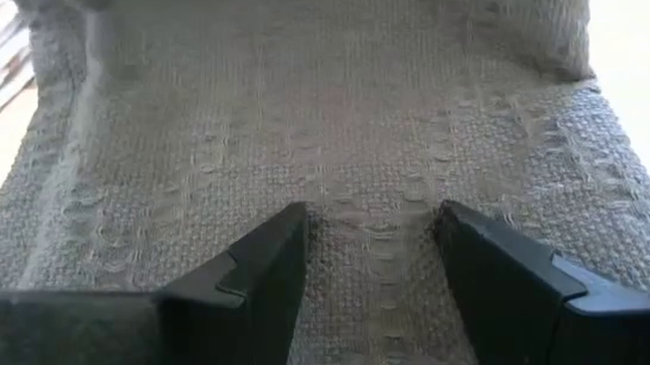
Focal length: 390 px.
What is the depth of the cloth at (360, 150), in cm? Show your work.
Physical size ≈ 18.9 cm
Edge pixels: (20, 150), (631, 150)
Size in pixels = 631 − 20 = 611 px
Depth = focal length × physical size / size in pixels = 390 × 18.9 / 611 = 12.1 cm
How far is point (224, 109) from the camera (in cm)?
12.8
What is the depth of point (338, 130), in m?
0.12
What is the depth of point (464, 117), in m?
0.12
